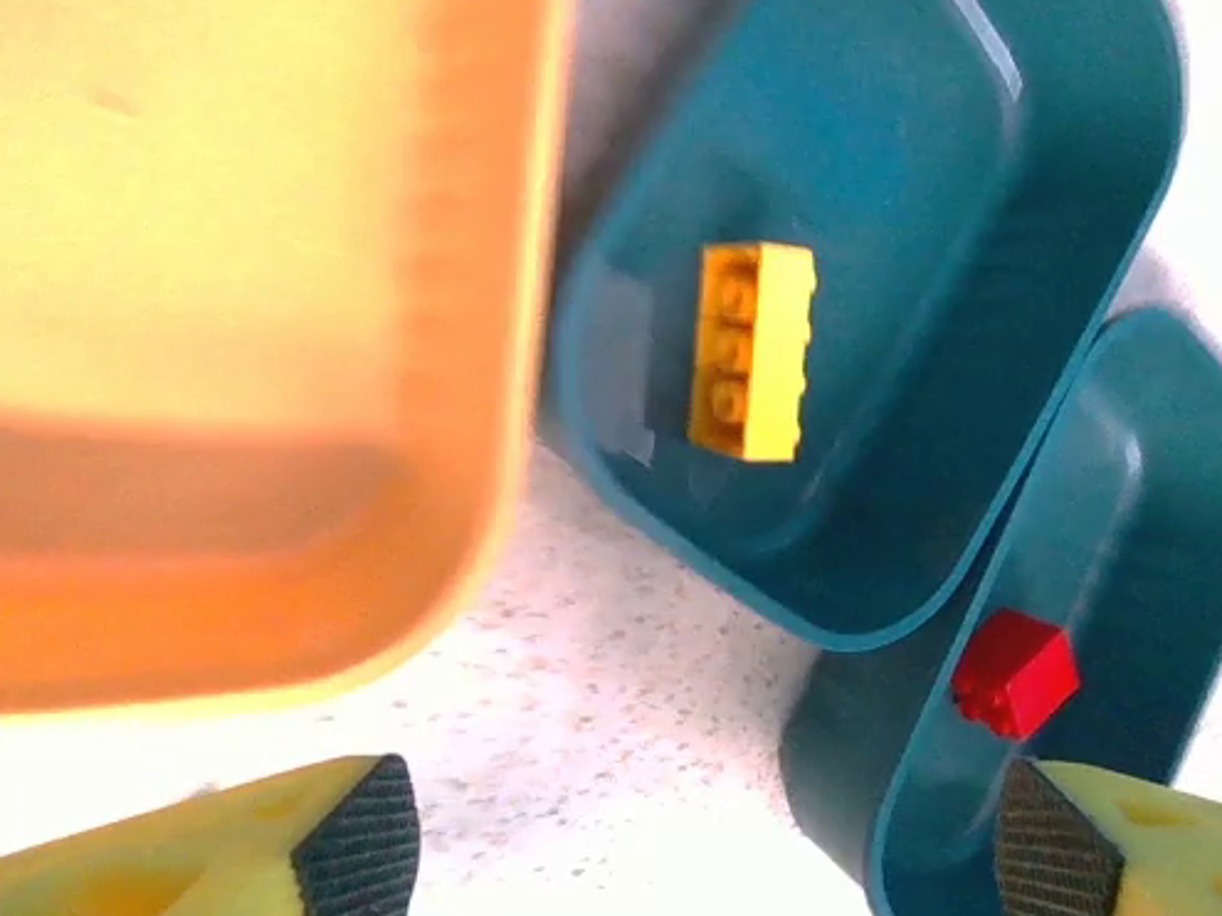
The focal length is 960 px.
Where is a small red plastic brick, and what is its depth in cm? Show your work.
Position in the image: (1008, 675)
Endpoints: (989, 728), (1046, 621)
Apparent size = √((1046 − 989)² + (728 − 621)²) = 121 px
Physical size ≈ 5.0 cm
Depth = focal length × physical size ÷ apparent size = 960 × 5.0 ÷ 121 = 39.7 cm
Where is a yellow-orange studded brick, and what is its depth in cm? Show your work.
Position in the image: (754, 349)
Endpoints: (742, 459), (761, 243)
Apparent size = √((761 − 742)² + (459 − 243)²) = 217 px
Physical size ≈ 6.5 cm
Depth = focal length × physical size ÷ apparent size = 960 × 6.5 ÷ 217 = 28.8 cm
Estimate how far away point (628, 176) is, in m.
0.235
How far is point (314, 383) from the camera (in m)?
0.248
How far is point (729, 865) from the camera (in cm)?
35.9
